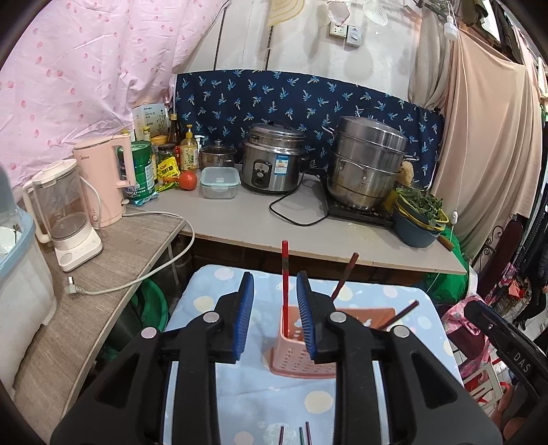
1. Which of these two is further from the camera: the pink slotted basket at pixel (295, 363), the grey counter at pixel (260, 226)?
grey counter
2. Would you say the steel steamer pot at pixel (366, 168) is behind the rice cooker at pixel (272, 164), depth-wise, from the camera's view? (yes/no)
no
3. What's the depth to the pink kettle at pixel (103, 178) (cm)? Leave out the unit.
41.9
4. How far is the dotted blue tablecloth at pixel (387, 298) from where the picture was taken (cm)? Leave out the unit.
48.5
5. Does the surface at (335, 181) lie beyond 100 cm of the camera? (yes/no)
no
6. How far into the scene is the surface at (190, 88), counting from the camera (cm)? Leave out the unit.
87.3
